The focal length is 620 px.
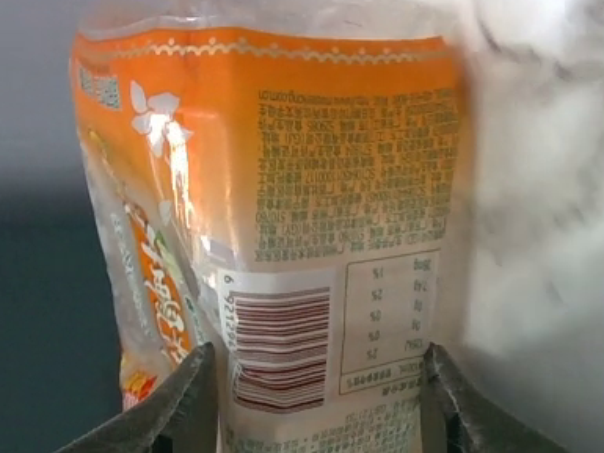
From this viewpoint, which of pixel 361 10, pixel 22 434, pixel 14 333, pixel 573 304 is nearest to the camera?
pixel 573 304

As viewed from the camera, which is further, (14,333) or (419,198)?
(14,333)

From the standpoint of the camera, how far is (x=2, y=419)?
24.7cm

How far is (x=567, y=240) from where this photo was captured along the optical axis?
10.8 cm

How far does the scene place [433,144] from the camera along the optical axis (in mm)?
124

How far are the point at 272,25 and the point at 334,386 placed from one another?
0.073 meters

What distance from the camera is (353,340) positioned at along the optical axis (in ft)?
0.421

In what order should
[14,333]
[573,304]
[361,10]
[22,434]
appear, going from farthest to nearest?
[14,333] → [22,434] → [361,10] → [573,304]

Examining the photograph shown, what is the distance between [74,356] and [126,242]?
0.131 metres

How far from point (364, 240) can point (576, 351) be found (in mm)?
45

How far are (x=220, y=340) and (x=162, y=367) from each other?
1.91 inches

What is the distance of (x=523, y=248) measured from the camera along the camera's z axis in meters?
0.119

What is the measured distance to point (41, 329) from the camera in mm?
273

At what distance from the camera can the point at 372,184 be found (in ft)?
0.394

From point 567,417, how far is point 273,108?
0.261ft

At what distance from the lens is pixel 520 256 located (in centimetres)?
12.0

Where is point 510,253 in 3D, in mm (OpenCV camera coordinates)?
(42, 5, 122)

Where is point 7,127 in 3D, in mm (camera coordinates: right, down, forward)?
(-130, -43, 287)

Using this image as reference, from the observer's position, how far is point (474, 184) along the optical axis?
13.1 cm

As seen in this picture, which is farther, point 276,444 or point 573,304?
point 276,444

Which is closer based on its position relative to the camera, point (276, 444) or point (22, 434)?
point (276, 444)

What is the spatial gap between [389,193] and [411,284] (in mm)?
22

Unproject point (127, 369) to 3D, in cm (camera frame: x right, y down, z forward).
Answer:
(-5.2, 4.3, 18.7)
